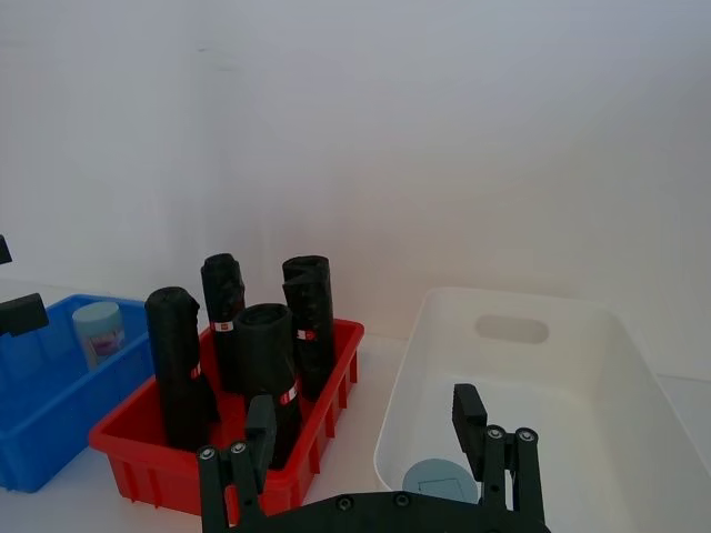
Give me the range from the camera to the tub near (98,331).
50.1 centimeters.
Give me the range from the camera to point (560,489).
36.7 centimeters.
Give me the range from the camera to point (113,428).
36.0 centimeters.
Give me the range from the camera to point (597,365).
43.8 centimeters.
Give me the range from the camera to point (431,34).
46.1 centimeters.
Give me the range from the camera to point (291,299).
43.2 centimeters.
